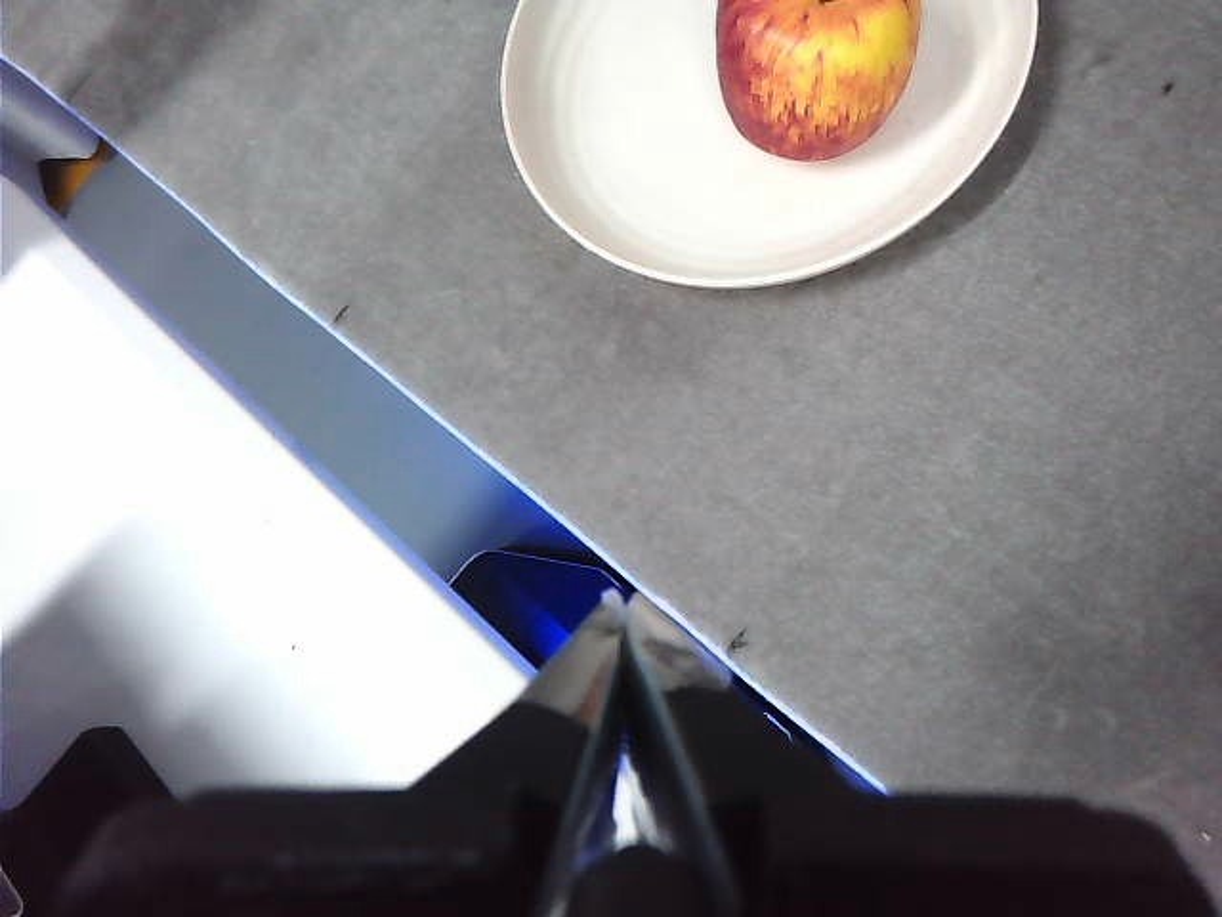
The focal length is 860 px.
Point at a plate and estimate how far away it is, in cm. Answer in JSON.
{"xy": [631, 151], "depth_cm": 35.5}
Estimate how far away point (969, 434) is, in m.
0.30
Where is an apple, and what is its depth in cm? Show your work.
Pixel: (812, 71)
Endpoints: (720, 80), (907, 80)
Apparent span = 907 - 720 = 187 px
Physical span: about 6.2 cm
Distance = focal length * physical span / apparent span = 860 * 6.2 / 187 = 28.5 cm
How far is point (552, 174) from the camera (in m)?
0.35
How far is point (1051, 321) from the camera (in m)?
0.30
